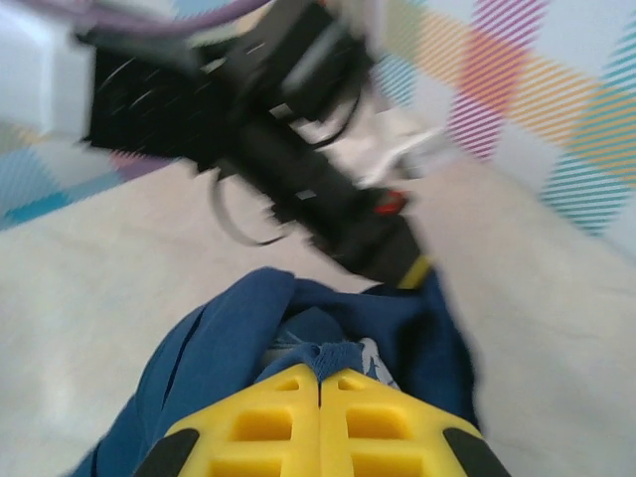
What depth would a depth sensor at the camera report for the point at (363,69)?
8.9 in

I need to know which is nearer the camera, the point at (512,273) or the point at (344,438).
the point at (344,438)

The point at (246,175) closer than 5 in to the lens?
no

How much distance separates the camera from the point at (592,445)?
13.2 in

Between the point at (512,273) and the point at (592,445), how far is it?
7.1 in

